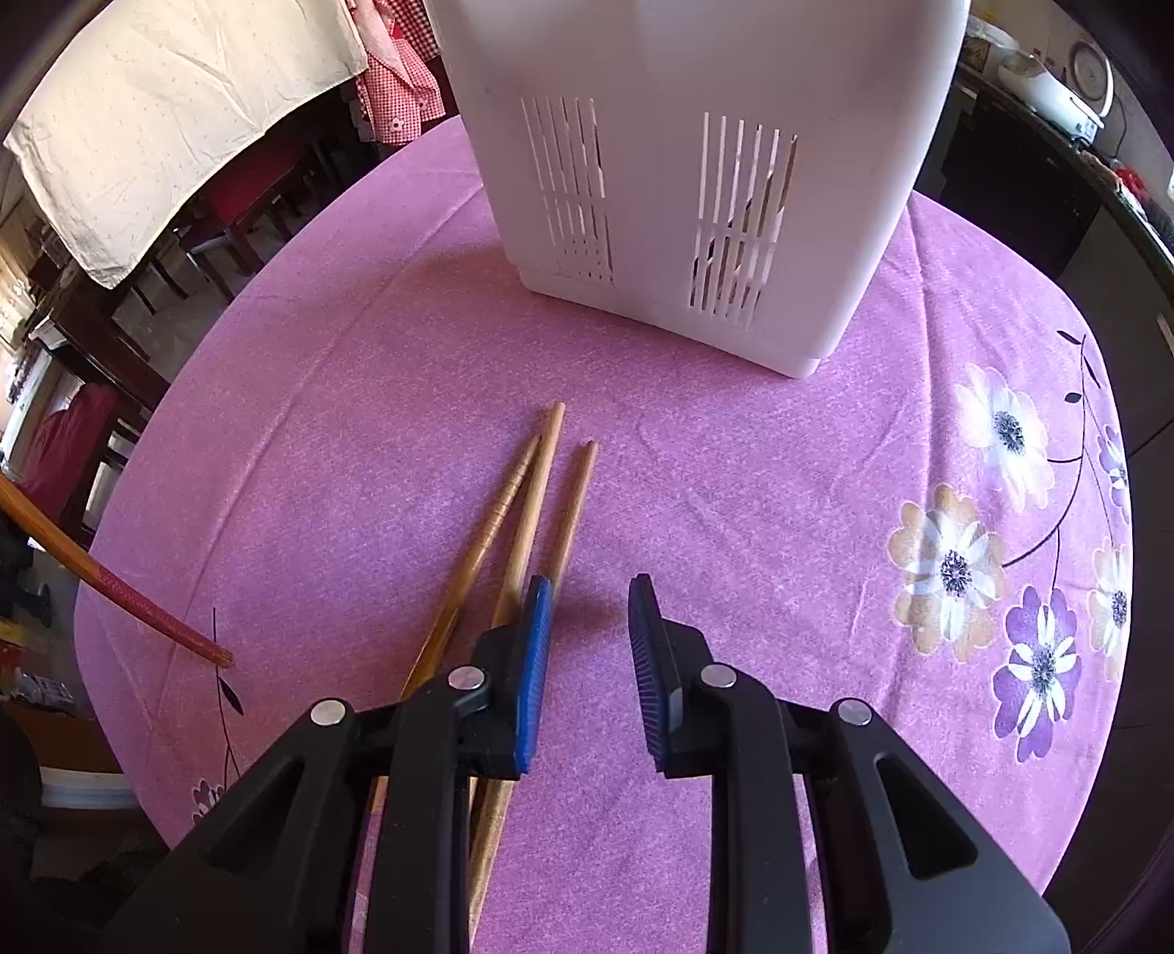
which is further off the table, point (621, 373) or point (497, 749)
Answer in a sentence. It's point (497, 749).
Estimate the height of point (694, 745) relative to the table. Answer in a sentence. It's 2.3 inches up.
